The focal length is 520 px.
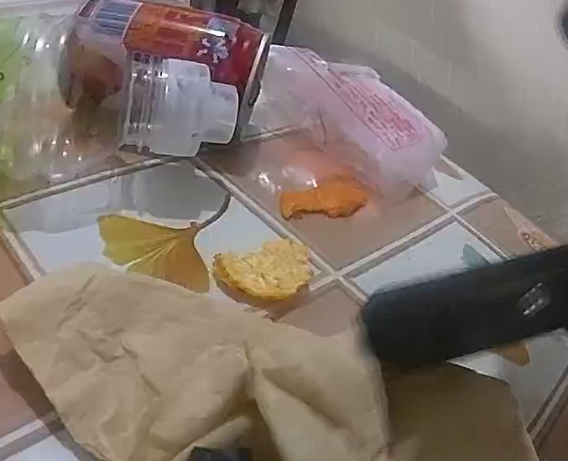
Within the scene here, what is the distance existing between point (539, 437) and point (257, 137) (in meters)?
0.201

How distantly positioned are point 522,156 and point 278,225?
139.5cm

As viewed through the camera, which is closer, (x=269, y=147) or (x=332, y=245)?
(x=332, y=245)

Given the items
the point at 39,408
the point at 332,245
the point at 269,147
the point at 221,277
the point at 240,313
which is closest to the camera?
the point at 39,408

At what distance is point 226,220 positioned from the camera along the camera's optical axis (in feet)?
0.697

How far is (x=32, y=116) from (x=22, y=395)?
0.105 m

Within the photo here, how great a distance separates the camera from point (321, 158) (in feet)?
0.911

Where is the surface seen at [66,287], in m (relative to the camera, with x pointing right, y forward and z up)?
(-0.065, 0.144, -0.015)

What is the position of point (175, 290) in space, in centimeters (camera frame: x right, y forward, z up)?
(-3.4, 15.8, -1.8)

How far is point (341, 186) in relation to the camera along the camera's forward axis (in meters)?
0.259

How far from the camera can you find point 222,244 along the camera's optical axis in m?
0.200

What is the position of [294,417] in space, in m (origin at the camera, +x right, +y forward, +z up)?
(0.003, 0.115, -0.043)

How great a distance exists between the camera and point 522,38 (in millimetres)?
1319

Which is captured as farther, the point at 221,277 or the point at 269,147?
the point at 269,147

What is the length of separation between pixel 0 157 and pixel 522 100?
147.6 cm

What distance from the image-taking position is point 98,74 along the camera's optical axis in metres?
0.190

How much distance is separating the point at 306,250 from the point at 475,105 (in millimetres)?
1431

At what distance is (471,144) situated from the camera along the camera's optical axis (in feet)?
4.923

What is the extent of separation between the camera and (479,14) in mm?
1386

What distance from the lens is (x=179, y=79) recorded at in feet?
0.629

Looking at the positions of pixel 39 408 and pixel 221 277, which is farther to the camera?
pixel 221 277

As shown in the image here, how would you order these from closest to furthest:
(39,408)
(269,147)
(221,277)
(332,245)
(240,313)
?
(39,408) < (240,313) < (221,277) < (332,245) < (269,147)

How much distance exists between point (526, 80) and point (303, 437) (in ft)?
4.925
